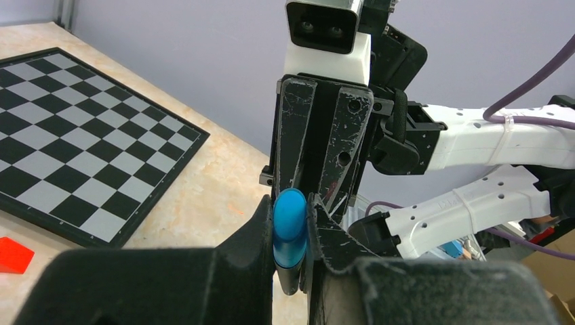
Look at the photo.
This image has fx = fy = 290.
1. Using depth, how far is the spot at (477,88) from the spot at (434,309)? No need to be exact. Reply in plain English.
About 71 cm, straight-line.
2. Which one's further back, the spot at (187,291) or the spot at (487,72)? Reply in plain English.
I'd go with the spot at (487,72).
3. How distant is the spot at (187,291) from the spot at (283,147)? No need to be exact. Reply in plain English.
Close to 16 cm.
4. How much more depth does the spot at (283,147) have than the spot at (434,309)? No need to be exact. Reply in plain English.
15 cm more distance.
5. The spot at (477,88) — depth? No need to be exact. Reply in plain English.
61 cm from the camera.
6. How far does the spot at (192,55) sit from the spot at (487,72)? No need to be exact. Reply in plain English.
Straight line: 64 cm.
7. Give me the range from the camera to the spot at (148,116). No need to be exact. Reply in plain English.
Close to 53 cm.
